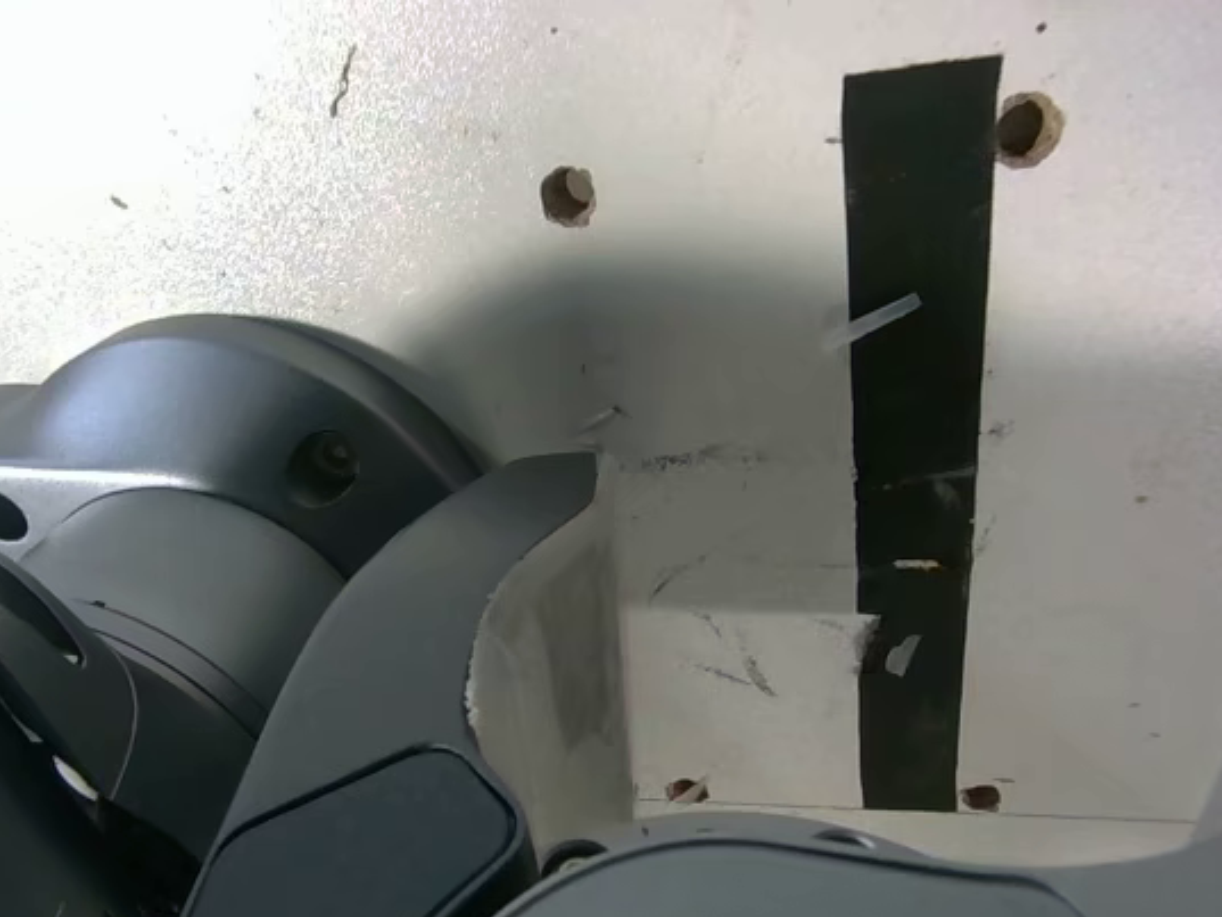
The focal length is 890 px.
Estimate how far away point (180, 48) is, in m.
0.135
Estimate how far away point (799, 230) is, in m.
0.134
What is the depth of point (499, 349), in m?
0.155
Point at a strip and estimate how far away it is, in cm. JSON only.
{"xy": [915, 124], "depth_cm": 12.3}
